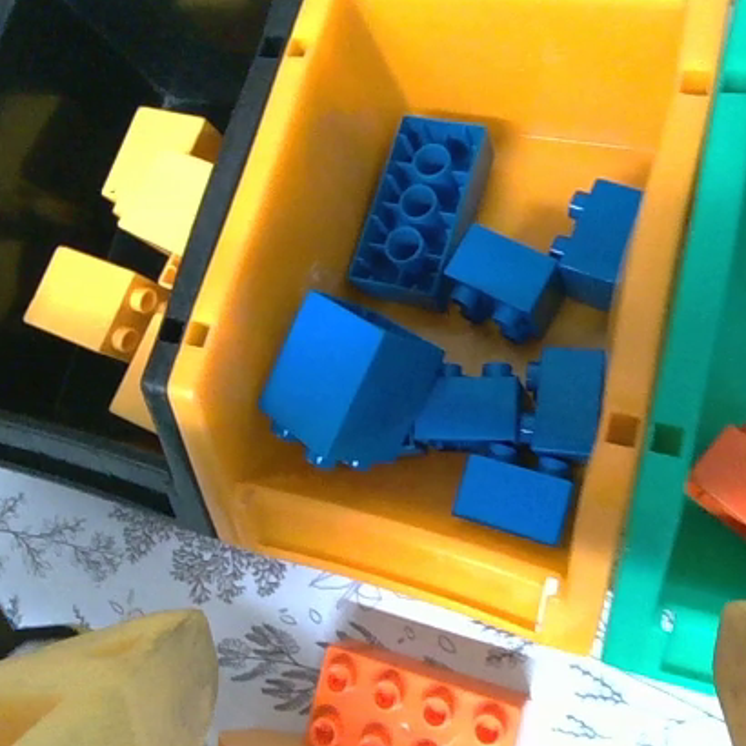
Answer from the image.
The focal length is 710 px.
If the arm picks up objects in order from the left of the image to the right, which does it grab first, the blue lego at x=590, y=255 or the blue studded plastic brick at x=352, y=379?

the blue studded plastic brick

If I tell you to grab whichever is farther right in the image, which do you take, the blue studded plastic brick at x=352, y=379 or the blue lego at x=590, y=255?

the blue lego

